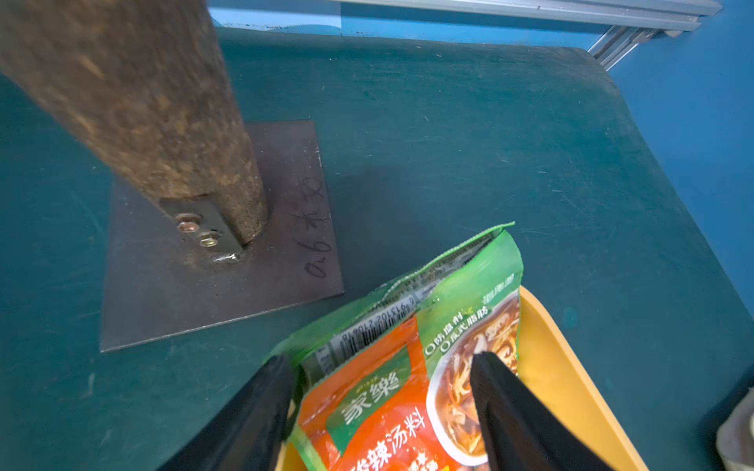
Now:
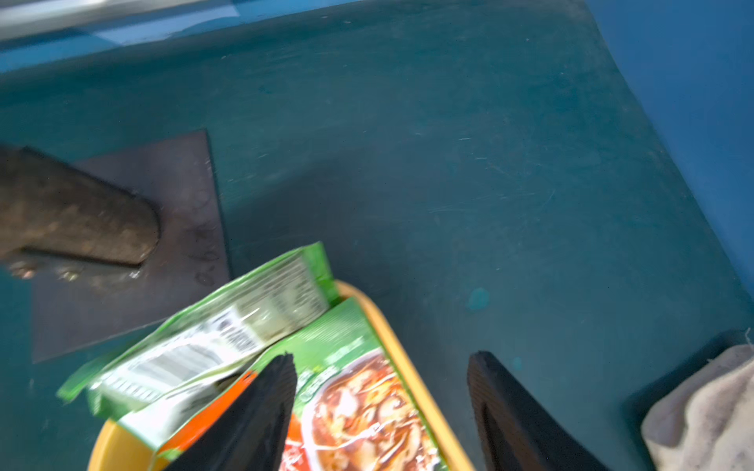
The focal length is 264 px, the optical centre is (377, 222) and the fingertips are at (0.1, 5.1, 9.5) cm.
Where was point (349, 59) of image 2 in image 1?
[443, 85]
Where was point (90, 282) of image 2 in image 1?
[183, 260]
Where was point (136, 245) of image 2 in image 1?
[258, 222]
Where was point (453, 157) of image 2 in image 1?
[534, 186]
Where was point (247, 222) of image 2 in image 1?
[354, 218]
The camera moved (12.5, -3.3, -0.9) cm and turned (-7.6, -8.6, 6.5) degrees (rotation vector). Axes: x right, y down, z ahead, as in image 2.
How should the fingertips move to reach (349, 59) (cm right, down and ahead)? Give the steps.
Same point in image 1: (443, 85)
Lens distortion: small
With the camera's turn undone = (443, 85) rotated by (7.6, 8.6, -6.5) degrees = (474, 18)
Disparity in x = 474 - 349 = 125 px
Pixels from centre = 474 - 377 = 97 px
Depth = (focal length * move right - pixels from centre * move ahead) / disparity = (264 * 12.5 - 97 * (-0.9)) / 125 = (3300 - (-87.3)) / 125 = 3387.3 / 125 = 27.1 cm
Right of the camera ≈ -2.8 cm
Down from the camera ≈ -15.5 cm
Offset = (right, down, depth) - fingertips = (-2.8, -15.5, 27.1) - (0.1, 5.1, 9.5) = (-2.9, -20.6, 17.6) cm
Would closing now pinch that exact spot? no
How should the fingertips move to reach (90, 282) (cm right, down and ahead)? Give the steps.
Same point in image 1: (183, 260)
Lens distortion: small
With the camera's turn undone = (183, 260) rotated by (7.6, 8.6, -6.5) degrees = (243, 240)
Disparity in x = 243 - 90 = 153 px
Pixels from centre = 243 - 377 = -134 px
Depth = (focal length * move right - pixels from centre * move ahead) / disparity = (264 * 12.5 - (-134) * (-0.9)) / 153 = (3300 - 120.6) / 153 = 3179.4 / 153 = 20.8 cm
Right of the camera ≈ -22.6 cm
Down from the camera ≈ 4.5 cm
Offset = (right, down, depth) - fingertips = (-22.6, 4.5, 20.8) - (0.1, 5.1, 9.5) = (-22.7, -0.6, 11.3) cm
Would closing now pinch that exact spot? no
